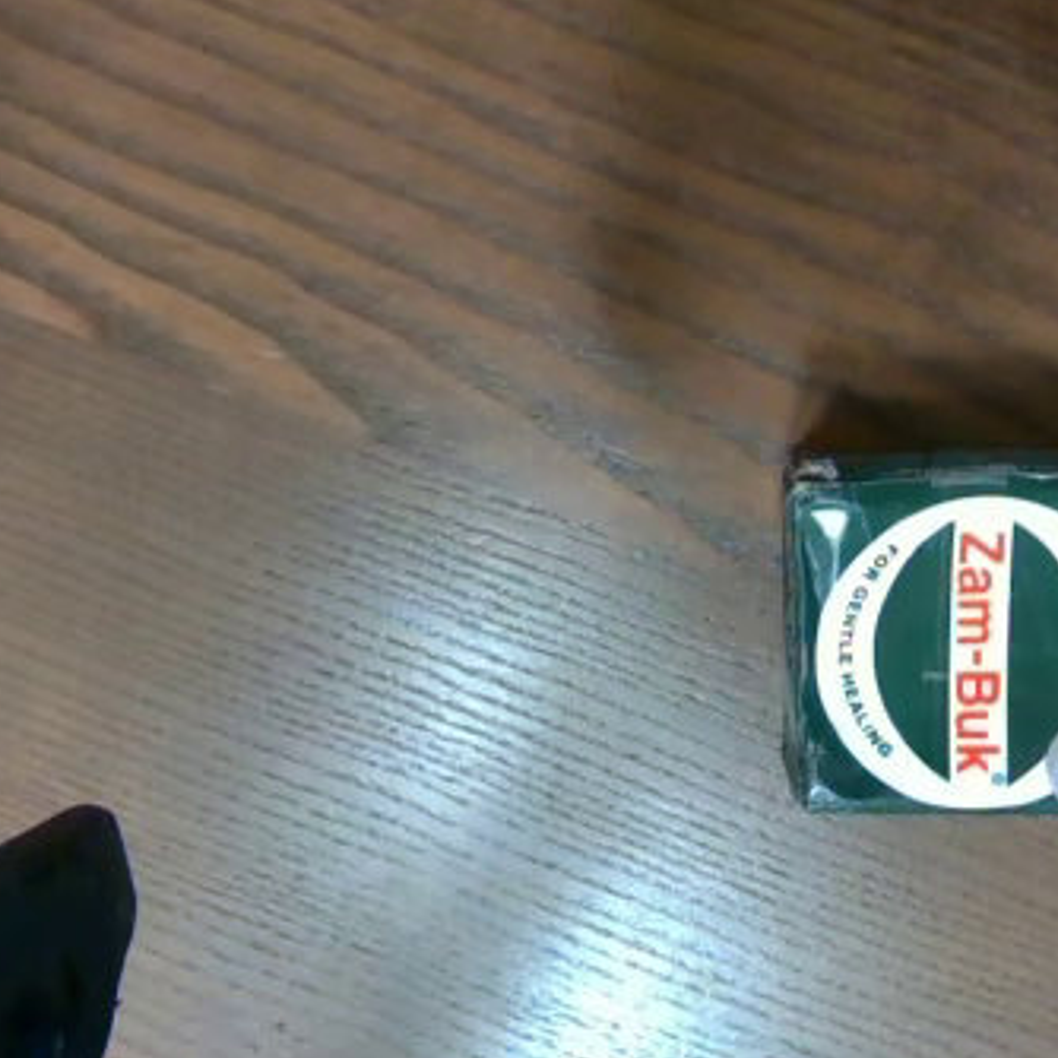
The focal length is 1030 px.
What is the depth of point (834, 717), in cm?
18.1
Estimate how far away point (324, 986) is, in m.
0.232
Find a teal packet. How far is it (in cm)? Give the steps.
Location: (977, 565)
Endpoints: (981, 454), (981, 809)
Apparent size = 809 − 454 = 355 px
Actual size ≈ 6.2 cm
Depth = focal length × actual size ÷ apparent size = 1030 × 6.2 ÷ 355 = 18.0 cm
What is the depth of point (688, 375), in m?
0.197
